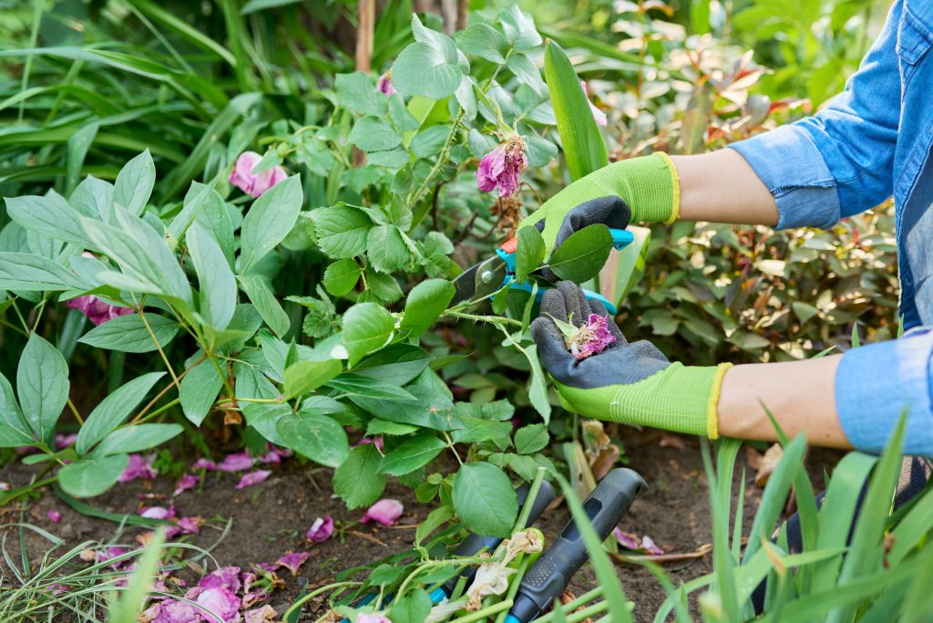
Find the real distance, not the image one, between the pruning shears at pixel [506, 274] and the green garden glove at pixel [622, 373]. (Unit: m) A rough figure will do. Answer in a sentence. The pruning shears at pixel [506, 274] and the green garden glove at pixel [622, 373] sit about 0.17 m from each other.
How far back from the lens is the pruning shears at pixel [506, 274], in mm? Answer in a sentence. From where the picture was taken, the pruning shears at pixel [506, 274] is about 974 mm away.
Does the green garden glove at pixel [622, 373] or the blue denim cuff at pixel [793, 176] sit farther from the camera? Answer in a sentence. Comparing the blue denim cuff at pixel [793, 176] and the green garden glove at pixel [622, 373], the more distant object is the blue denim cuff.
